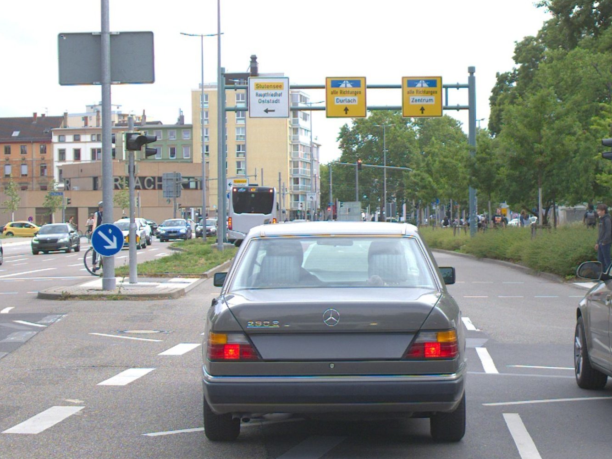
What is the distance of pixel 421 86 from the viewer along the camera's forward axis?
66870 mm

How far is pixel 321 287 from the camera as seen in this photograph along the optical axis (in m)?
11.0

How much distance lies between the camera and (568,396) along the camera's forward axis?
43.2 ft

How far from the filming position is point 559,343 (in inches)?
731

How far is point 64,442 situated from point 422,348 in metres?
2.75

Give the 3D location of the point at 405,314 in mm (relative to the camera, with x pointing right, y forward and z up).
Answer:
(565, 8858, -473)

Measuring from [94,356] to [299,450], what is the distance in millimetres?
6564

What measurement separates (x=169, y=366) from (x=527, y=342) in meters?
5.26

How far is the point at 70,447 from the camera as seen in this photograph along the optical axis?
10035 mm

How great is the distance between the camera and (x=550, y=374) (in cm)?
1472

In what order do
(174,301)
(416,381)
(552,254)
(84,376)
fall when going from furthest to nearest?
(552,254)
(174,301)
(84,376)
(416,381)

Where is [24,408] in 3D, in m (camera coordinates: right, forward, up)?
(-2.17, 12.12, -1.37)

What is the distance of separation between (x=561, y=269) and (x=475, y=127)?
117ft

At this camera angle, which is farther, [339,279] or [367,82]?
[367,82]

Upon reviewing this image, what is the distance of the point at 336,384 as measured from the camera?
29.2ft

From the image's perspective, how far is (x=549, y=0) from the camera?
189 feet

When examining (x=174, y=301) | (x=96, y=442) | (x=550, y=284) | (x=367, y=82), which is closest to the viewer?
(x=96, y=442)

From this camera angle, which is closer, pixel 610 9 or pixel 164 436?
pixel 164 436

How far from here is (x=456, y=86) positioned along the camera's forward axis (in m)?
67.0

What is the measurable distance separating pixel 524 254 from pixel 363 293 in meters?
38.0

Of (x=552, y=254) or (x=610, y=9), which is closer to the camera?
(x=552, y=254)

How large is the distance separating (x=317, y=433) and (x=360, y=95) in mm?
56481

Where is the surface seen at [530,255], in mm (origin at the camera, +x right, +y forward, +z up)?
(6718, 47062, -759)
